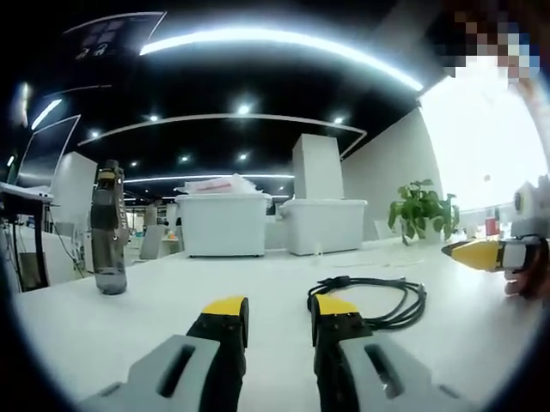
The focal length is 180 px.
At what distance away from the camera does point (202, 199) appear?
0.738 metres

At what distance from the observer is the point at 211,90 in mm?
2298

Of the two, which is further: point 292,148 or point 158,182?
point 158,182

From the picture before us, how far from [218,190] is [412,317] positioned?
2.644 ft

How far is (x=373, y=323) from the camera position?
147 mm

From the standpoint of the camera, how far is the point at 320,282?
345 mm

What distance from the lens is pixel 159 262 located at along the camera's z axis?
22.01 inches

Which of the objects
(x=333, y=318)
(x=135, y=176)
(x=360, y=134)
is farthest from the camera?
(x=135, y=176)

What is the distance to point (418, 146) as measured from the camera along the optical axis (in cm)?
214.1

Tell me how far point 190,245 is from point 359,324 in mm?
801

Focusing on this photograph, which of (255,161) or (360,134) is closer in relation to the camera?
(360,134)

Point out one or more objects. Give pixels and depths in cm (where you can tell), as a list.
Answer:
- potted plant (418, 210): 67.9 cm
- dark bottle (107, 227)
- white desktop (155, 292): 25.5 cm
- black data cable (382, 300)

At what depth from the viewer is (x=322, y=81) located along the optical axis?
218.1 cm

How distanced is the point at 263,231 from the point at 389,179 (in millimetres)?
3069

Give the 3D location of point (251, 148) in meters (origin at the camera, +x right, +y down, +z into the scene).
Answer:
(-0.718, -1.487, 4.188)

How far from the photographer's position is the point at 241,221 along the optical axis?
77.0cm

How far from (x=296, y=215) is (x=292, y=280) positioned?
1.347 feet

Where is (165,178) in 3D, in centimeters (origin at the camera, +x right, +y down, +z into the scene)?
(-351.5, -92.6, 466.2)
